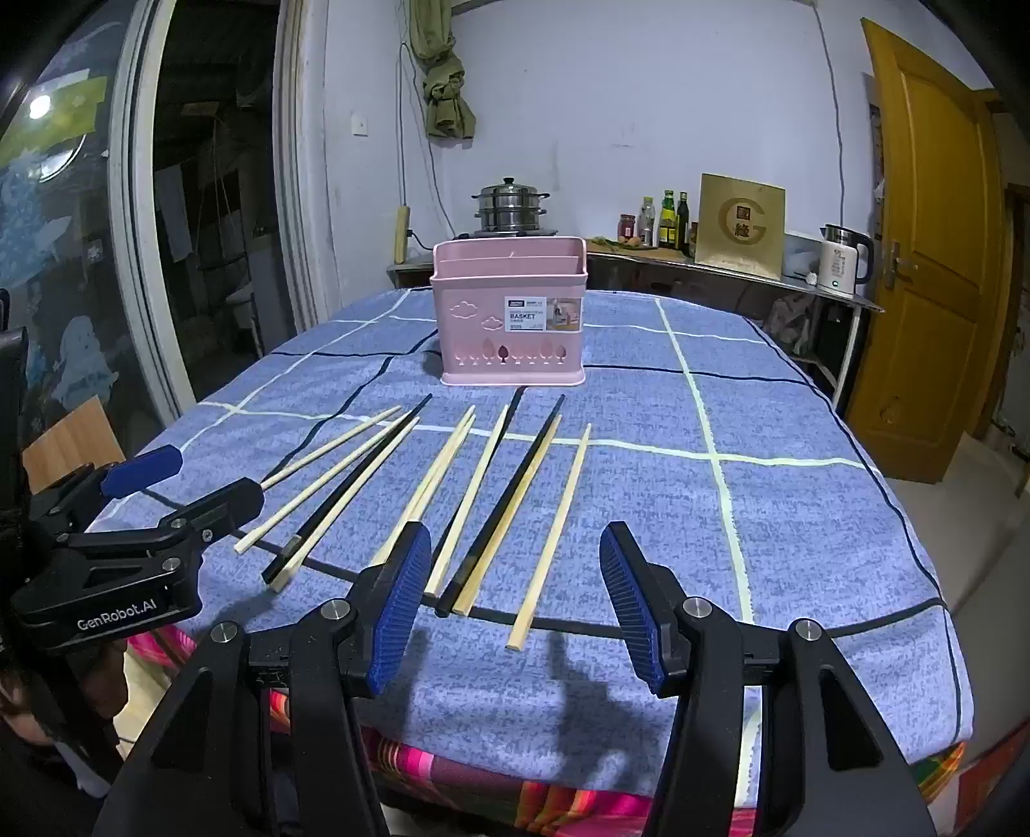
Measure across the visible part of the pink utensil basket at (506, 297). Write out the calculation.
Physical span ~ 13.7 cm
Edge pixels: (435, 310), (582, 311)
Apparent span = sqrt((582 - 435)**2 + (311 - 310)**2) = 147 px
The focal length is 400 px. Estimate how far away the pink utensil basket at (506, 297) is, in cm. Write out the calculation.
Distance = focal length * physical span / apparent span = 400 * 13.7 / 147 = 37.3 cm
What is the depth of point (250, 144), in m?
1.805
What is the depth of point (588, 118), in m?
1.274
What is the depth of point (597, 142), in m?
1.325
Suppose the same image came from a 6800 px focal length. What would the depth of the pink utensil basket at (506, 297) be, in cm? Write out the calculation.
Distance = focal length * physical span / apparent span = 6800 * 13.7 / 147 = 633.7 cm
